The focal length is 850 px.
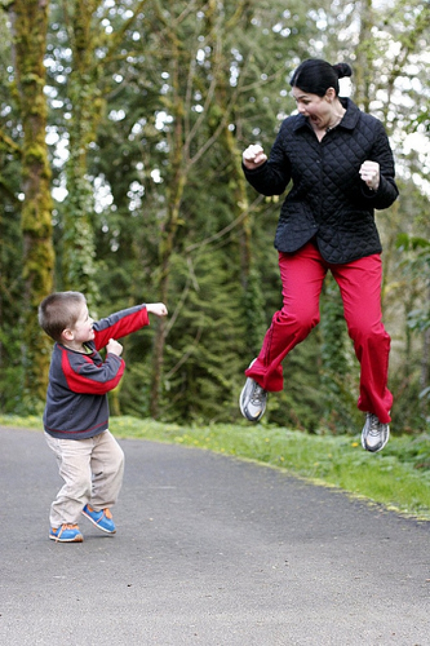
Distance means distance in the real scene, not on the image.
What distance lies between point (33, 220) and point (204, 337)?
32.3ft

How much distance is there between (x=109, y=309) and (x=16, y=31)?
10.4 metres

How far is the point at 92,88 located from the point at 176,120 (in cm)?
342

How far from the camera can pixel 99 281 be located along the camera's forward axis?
26562mm

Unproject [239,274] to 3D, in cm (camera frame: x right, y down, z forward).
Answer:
(76, -150, 2667)

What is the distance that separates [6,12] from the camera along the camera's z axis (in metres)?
17.4

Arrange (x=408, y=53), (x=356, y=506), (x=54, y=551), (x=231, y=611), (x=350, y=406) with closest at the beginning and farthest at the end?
(x=231, y=611)
(x=54, y=551)
(x=356, y=506)
(x=350, y=406)
(x=408, y=53)

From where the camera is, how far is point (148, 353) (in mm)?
26109

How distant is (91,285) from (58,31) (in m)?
12.6

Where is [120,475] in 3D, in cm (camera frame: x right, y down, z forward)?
(-60, 97, 545)

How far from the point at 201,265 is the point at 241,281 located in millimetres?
1513

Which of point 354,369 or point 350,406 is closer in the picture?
point 350,406

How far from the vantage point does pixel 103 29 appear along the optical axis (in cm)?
2036

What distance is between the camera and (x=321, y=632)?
337 centimetres

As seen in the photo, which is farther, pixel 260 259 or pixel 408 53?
pixel 260 259

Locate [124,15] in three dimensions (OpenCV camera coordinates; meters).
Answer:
(-2.50, -8.52, 23.69)

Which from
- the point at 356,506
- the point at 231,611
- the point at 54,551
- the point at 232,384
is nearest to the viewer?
the point at 231,611

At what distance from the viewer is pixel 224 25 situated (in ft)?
75.6

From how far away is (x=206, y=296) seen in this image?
2580 centimetres

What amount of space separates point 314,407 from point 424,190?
1001 centimetres

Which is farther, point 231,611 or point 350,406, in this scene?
point 350,406

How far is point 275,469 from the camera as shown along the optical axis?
8.45 metres

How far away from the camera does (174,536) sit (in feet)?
17.3
